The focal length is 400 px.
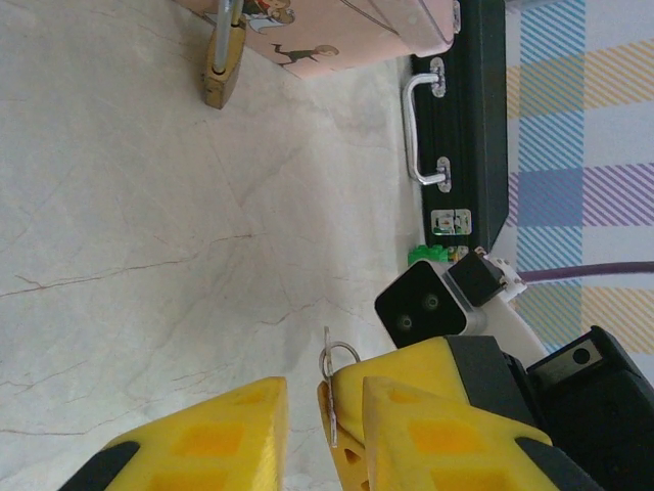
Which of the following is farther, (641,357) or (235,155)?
(641,357)

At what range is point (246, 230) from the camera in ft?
0.65

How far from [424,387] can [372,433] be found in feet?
0.11

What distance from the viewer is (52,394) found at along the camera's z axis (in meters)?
0.12

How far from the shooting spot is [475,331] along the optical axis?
185 mm

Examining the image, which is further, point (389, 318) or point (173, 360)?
point (389, 318)

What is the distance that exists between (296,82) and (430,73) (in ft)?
0.69

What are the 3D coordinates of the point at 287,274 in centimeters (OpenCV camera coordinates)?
(-1.9, 1.6, 23.0)

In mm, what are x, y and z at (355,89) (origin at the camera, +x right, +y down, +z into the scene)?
(25, -117, 299)

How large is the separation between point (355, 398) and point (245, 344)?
10.4 centimetres

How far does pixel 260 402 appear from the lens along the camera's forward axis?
0.08 metres

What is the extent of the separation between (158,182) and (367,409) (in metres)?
0.12

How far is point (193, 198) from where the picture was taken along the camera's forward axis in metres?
0.17

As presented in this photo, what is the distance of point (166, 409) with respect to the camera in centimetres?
15.9

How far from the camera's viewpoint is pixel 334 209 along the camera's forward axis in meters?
0.28

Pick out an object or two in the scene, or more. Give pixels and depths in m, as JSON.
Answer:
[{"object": "tiny brass padlock", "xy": [218, 80], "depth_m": 0.151}, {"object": "silver handle", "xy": [414, 128], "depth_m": 0.385}, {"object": "key", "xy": [331, 394], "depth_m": 0.110}]

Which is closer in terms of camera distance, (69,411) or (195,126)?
(69,411)

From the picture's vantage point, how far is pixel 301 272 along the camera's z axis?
0.24 m
